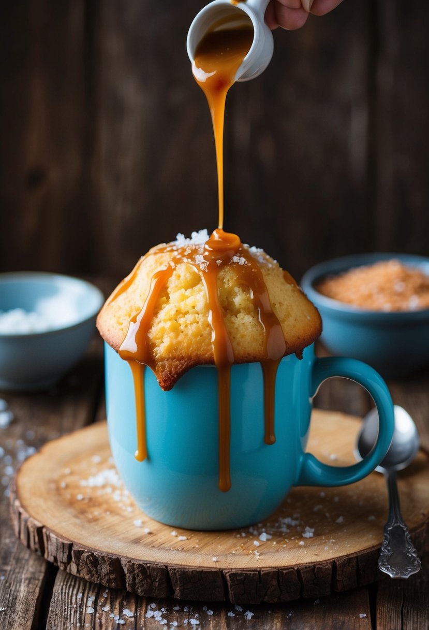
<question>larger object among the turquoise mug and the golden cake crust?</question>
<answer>The turquoise mug</answer>
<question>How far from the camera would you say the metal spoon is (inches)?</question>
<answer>20.4in</answer>
